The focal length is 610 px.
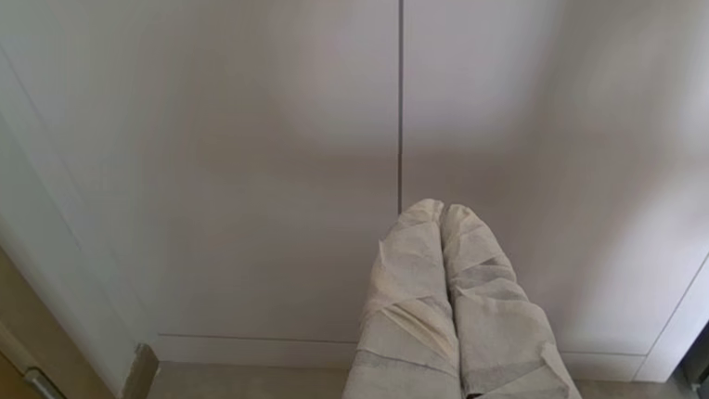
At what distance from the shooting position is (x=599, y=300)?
976mm

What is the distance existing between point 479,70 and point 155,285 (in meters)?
0.643

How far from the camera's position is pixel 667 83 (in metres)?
0.686

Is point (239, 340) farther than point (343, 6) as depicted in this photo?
Yes

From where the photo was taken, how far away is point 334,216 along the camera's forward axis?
88.1cm

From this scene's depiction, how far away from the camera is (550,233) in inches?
34.43

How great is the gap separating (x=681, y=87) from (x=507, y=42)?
212mm

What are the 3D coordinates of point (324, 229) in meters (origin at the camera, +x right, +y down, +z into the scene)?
(-0.043, 0.044, 0.903)

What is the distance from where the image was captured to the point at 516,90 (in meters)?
0.708

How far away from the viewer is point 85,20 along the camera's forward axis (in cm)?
68.1

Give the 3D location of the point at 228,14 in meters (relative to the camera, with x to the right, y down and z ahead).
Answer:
(-0.130, -0.192, 0.667)

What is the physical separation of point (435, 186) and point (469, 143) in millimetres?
83

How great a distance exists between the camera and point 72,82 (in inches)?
29.05

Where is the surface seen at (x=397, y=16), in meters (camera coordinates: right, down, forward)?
(0.046, -0.190, 0.655)

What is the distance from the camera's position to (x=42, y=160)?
0.826 meters

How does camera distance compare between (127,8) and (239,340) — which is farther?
(239,340)

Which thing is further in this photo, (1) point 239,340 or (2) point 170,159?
(1) point 239,340

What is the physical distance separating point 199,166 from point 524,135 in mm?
421

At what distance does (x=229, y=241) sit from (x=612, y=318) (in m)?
0.648

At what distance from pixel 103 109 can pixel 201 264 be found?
30.5 centimetres

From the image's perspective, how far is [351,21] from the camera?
664mm
